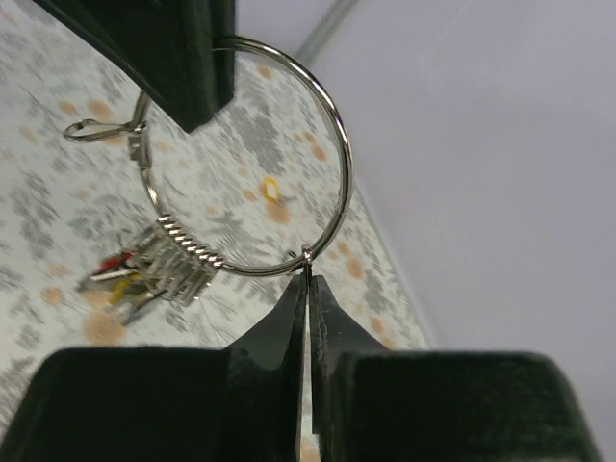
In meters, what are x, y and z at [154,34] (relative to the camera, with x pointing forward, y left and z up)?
(0.104, 0.044, 0.056)

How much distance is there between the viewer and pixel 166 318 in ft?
1.395

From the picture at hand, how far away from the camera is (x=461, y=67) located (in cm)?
65.8

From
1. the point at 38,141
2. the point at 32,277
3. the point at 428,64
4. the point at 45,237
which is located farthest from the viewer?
the point at 428,64

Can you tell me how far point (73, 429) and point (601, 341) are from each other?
68.7 cm

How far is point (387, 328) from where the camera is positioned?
0.651 meters

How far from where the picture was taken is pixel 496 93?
620 mm

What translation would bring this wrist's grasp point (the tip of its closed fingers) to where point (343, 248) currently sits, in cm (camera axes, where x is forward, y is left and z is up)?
(53.3, -5.8, -0.6)

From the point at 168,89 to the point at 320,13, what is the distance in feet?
2.779

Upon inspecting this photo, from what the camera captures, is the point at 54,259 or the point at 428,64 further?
the point at 428,64

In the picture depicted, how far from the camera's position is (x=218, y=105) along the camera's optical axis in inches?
5.13

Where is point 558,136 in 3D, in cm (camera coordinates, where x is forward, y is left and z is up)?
(56.1, -37.2, 14.9)

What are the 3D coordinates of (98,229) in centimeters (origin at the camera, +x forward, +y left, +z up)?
(42.5, 24.2, 0.7)

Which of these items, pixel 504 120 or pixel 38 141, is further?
pixel 504 120

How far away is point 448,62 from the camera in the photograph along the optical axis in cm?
67.5

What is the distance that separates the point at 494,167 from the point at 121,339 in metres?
0.601

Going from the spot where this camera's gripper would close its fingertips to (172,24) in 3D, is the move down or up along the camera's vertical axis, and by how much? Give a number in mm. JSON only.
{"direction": "up", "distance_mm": 76}

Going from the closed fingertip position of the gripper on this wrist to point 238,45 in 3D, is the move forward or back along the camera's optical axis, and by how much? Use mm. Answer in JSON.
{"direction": "back", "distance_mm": 30}

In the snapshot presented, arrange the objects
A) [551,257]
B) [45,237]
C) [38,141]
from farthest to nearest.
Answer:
1. [551,257]
2. [38,141]
3. [45,237]

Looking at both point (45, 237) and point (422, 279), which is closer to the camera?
point (45, 237)

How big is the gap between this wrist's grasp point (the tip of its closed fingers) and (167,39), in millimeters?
95

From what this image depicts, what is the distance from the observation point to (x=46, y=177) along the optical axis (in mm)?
415

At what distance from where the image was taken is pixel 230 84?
0.128 meters

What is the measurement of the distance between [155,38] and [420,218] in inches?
26.80

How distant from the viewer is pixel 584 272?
21.61 inches

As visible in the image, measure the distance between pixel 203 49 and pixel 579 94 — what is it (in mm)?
621

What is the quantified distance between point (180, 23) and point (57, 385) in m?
0.099
